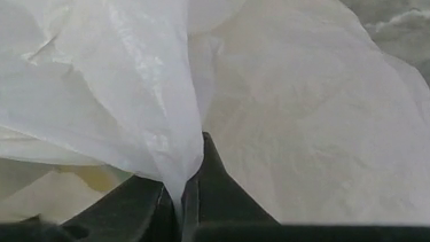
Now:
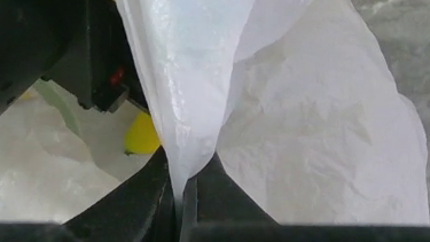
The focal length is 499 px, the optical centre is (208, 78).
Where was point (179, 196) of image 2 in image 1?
on the gripper
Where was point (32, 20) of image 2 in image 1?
moved
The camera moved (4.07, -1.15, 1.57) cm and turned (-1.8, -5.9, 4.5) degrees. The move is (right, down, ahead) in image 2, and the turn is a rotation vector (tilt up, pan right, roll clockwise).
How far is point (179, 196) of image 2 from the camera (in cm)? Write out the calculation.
Match in image 1: it moves with the camera, so can't triangulate
Depth by eye ≈ 9.6 cm
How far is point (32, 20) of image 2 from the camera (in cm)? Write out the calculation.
Match in image 1: it moved, so can't triangulate
Depth by eye ≈ 14.2 cm
